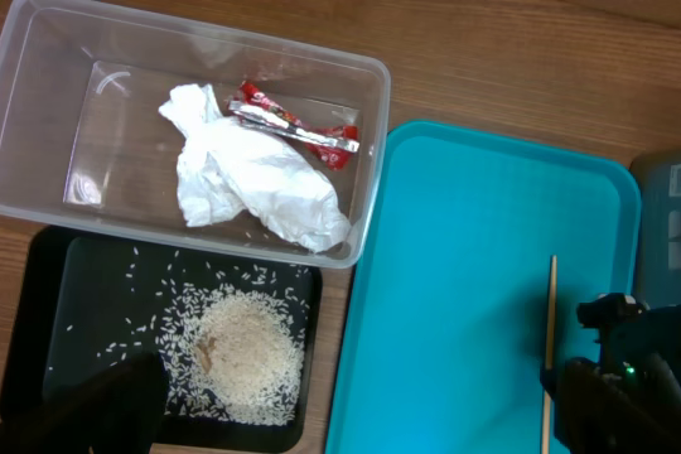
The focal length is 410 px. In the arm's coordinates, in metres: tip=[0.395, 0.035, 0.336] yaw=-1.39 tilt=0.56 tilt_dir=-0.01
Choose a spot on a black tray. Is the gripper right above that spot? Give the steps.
Black tray: at (95, 300)
Going straight down, the gripper lands at: (325, 288)
Gap right in the image ≈ -0.230 m
Gap up in the image ≈ -0.013 m
Image right, in the arm's axes = (cos(yaw), sin(yaw)) = (cos(-1.39), sin(-1.39)) = (0.180, -0.984)
Image up, in the arm's axes = (-sin(yaw), cos(yaw)) = (0.984, 0.180)
Move = gap right × image right + gap up × image up = -0.230 × (0.180, -0.984) + (-0.013) × (0.984, 0.180) = (-0.054, 0.224) m
Target = tip + move = (0.395, 0.035) + (-0.054, 0.224) = (0.341, 0.259) m
Length of the move = √((-0.054)² + 0.224²) = 0.230 m
Lined up (within 0.02 m)? 0.230 ≥ 0.02, so no
